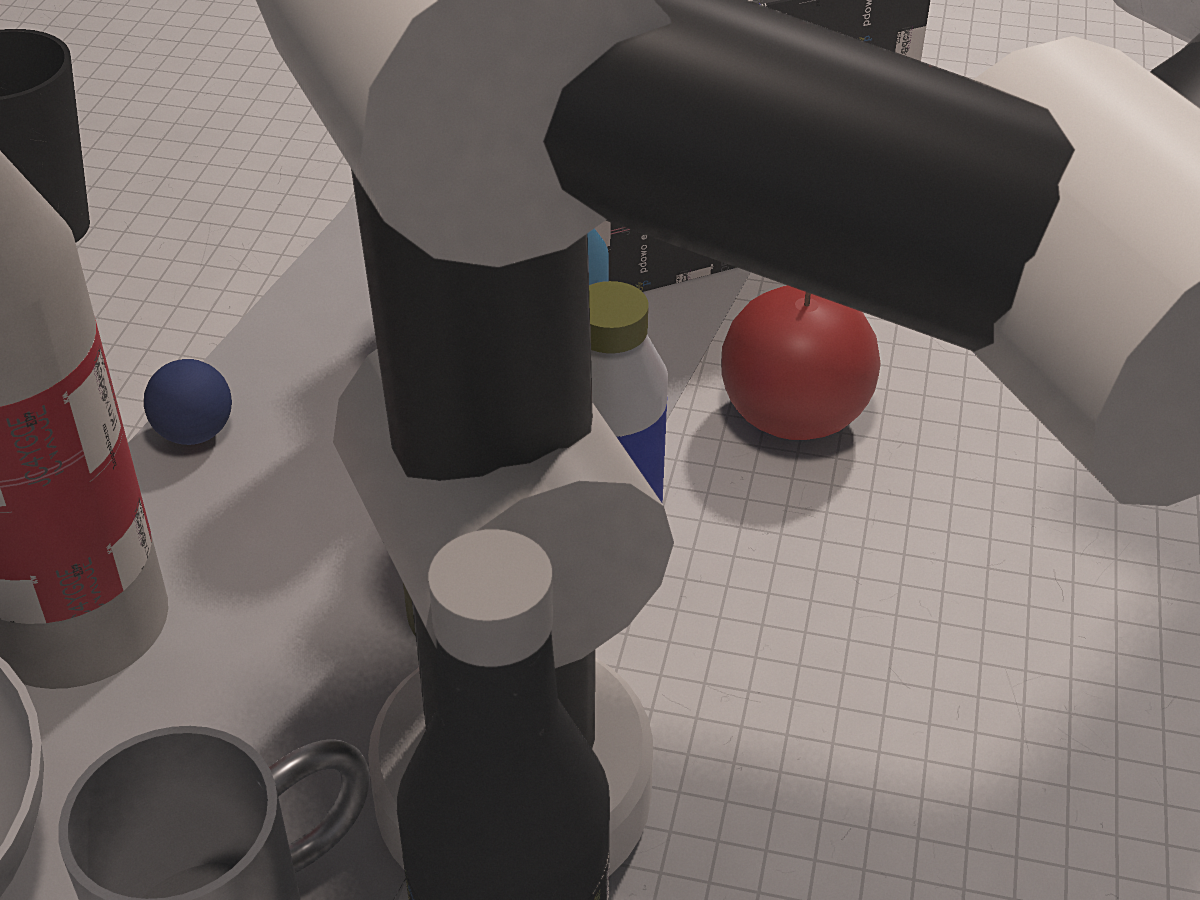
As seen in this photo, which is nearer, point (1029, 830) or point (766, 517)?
point (1029, 830)

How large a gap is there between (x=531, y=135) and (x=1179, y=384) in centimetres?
15.7

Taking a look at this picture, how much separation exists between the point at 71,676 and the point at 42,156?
12.11 inches

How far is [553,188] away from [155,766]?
0.273 m

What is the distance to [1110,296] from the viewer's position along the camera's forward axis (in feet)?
1.164

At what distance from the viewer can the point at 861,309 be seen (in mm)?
402

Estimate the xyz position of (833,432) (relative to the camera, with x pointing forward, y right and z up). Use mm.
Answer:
(756, 108, 8)

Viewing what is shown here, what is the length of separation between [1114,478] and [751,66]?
0.126m

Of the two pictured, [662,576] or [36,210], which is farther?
[36,210]

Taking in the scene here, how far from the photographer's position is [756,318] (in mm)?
742

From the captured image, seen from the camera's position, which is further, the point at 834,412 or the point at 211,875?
the point at 834,412

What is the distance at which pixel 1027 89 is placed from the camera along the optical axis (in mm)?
391

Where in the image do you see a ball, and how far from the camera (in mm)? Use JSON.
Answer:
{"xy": [187, 401], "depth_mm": 741}

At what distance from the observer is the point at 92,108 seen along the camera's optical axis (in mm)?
986

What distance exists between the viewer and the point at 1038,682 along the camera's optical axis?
2.192ft

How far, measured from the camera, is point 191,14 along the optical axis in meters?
1.071

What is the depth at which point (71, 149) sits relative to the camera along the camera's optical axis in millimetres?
851

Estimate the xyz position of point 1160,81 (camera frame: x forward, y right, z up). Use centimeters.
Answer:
(40.3, 13.8, 9.1)
